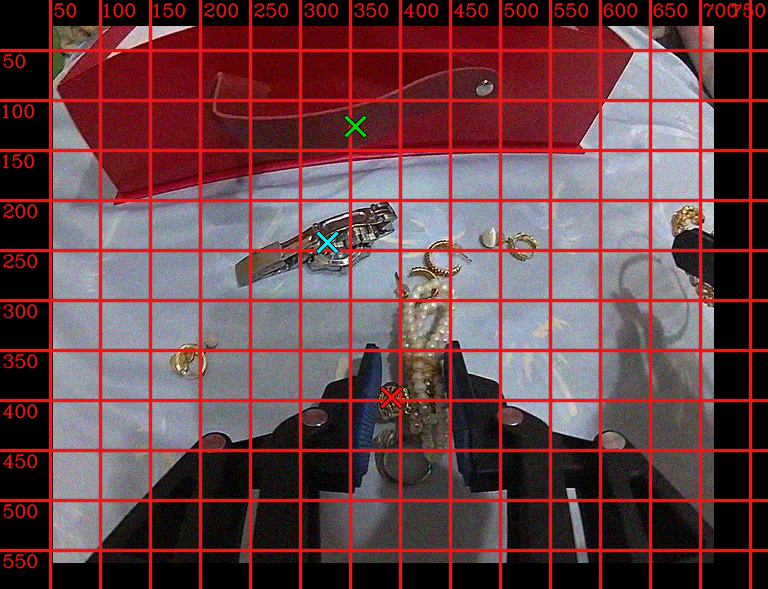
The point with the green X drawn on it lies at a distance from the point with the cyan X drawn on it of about 5.2 centimeters.
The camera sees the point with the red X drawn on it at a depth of 12.6 centimeters.
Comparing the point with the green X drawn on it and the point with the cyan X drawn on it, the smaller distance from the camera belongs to the point with the green X drawn on it.
